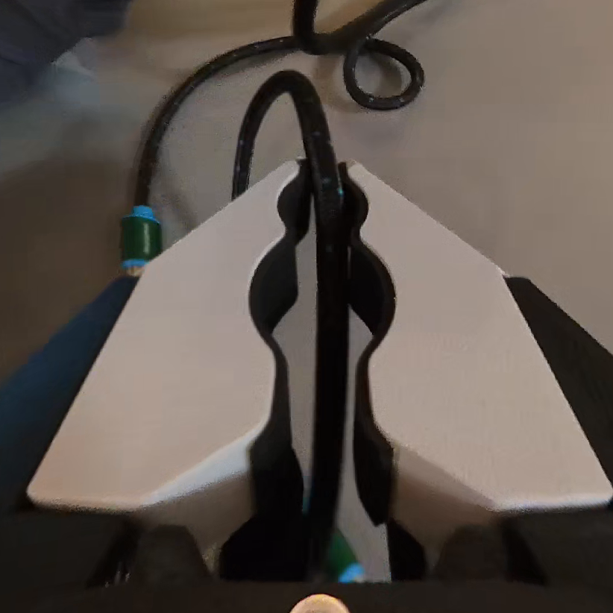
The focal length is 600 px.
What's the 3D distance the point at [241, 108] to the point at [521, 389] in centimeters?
Approx. 27.5 cm.
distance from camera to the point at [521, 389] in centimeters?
Approx. 7.8 cm.
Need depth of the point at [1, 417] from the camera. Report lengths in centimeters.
Approx. 7.8 cm.
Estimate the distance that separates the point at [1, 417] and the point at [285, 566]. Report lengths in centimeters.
Approx. 17.5 cm.
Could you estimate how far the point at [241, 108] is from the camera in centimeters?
Approx. 31.7 cm.
